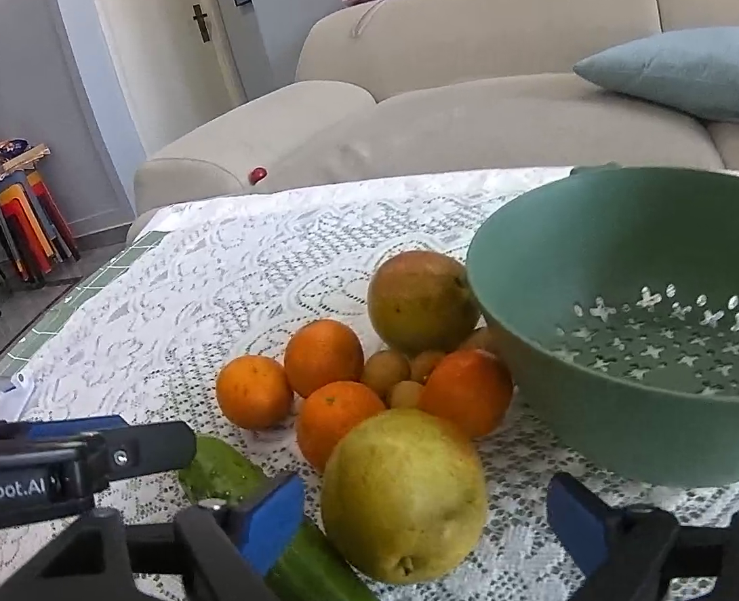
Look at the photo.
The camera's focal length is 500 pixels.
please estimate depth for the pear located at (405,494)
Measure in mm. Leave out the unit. 159
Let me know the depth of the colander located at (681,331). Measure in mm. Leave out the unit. 256
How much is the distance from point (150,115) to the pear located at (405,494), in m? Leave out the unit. 2.765
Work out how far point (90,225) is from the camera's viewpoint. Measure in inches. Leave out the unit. 98.9
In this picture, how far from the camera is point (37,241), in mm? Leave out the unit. 2306
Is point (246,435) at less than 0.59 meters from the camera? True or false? true
